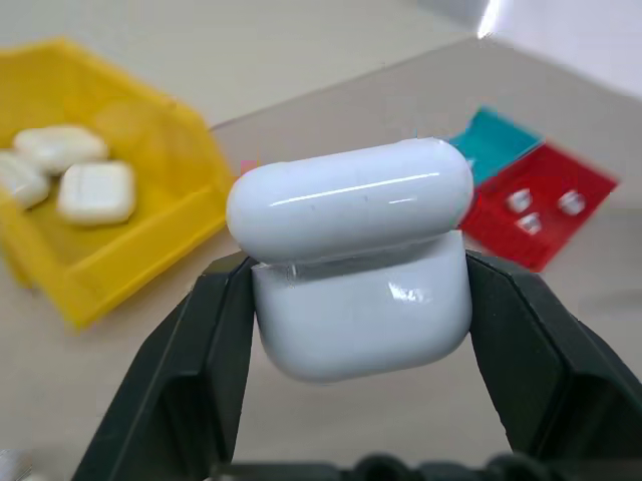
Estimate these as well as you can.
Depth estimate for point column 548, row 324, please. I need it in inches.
2.6
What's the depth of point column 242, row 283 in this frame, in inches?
3.4
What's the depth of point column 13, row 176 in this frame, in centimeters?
25.0
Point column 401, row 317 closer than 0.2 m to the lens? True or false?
True
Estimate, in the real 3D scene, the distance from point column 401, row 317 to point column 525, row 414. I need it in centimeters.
2.8
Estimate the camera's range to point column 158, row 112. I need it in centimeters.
23.7
